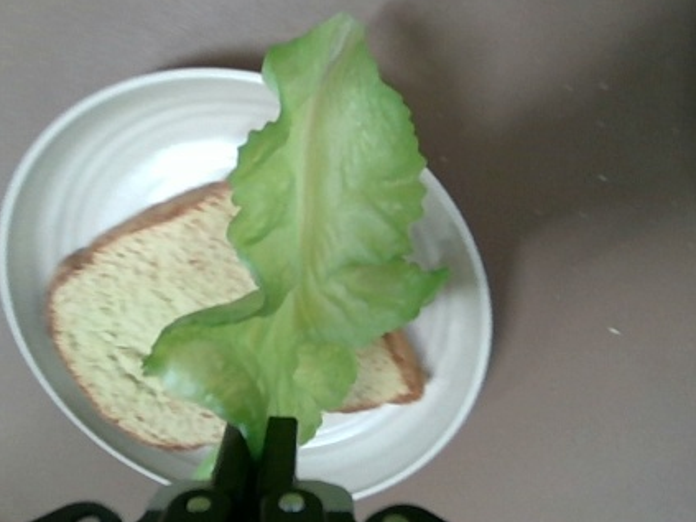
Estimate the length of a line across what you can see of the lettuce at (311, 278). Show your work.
Real span ~ 8.8 cm
Edge pixels: (248, 440), (387, 86)
Span in the image = sqrt((387 - 248)**2 + (440 - 86)**2) = 380 px
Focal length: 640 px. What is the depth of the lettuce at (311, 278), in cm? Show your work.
Depth = focal length * real span / span in the image = 640 * 8.8 / 380 = 14.8 cm
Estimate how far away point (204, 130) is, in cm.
23.9
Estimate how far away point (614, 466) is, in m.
0.277
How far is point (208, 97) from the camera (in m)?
0.227
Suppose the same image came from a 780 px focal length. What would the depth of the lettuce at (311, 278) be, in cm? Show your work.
Depth = focal length * real span / span in the image = 780 * 8.8 / 380 = 18.1 cm
